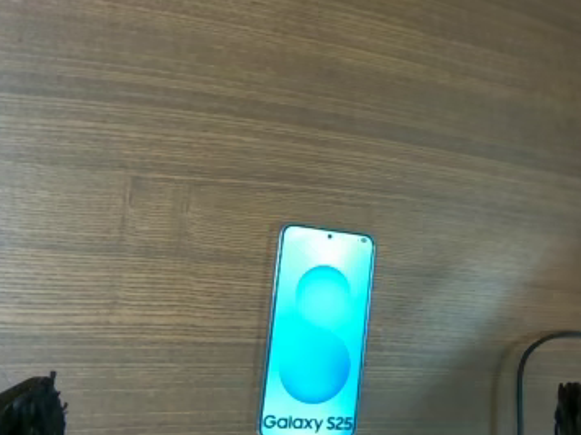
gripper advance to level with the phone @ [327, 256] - 0.253 m
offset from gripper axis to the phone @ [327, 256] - right by 0.006 m, down by 0.113 m
